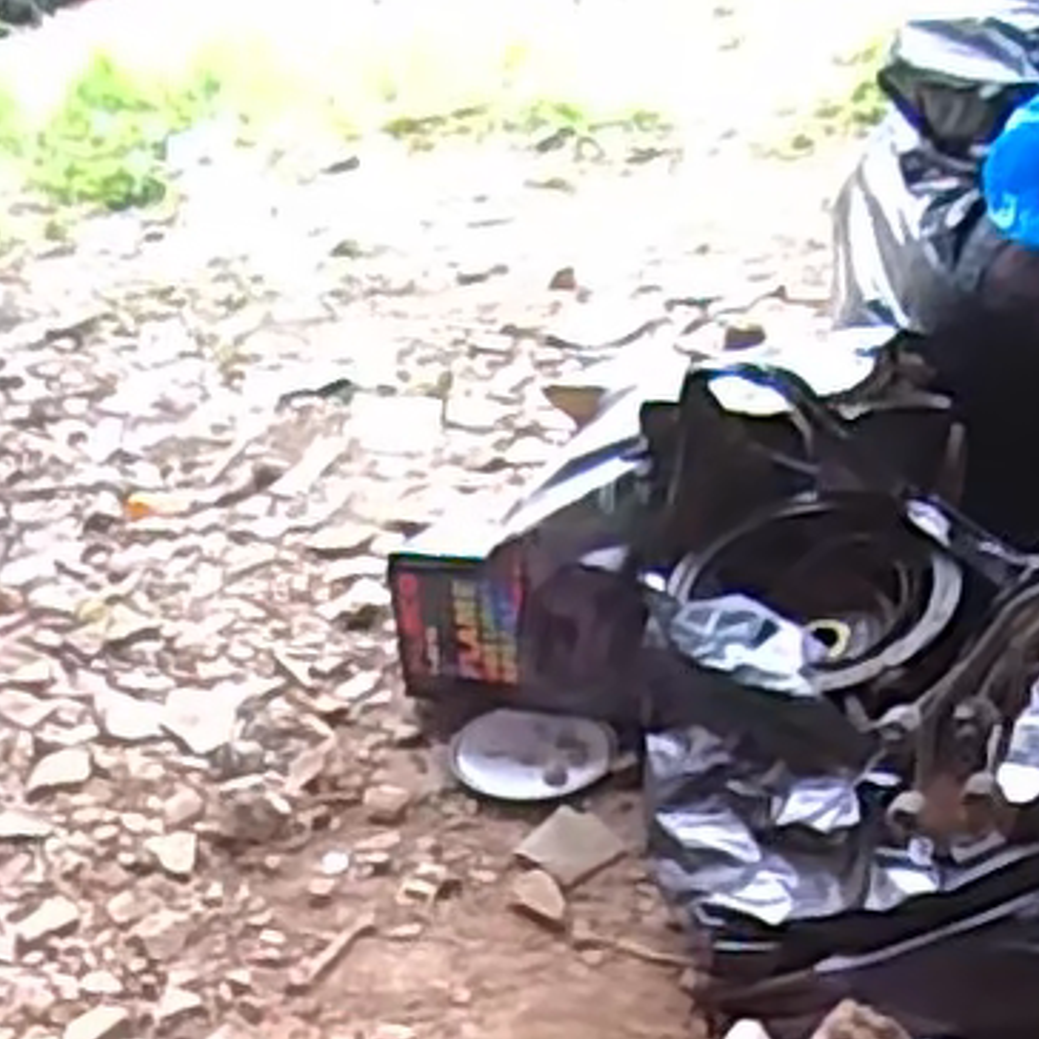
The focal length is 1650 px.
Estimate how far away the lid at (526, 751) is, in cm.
141.2
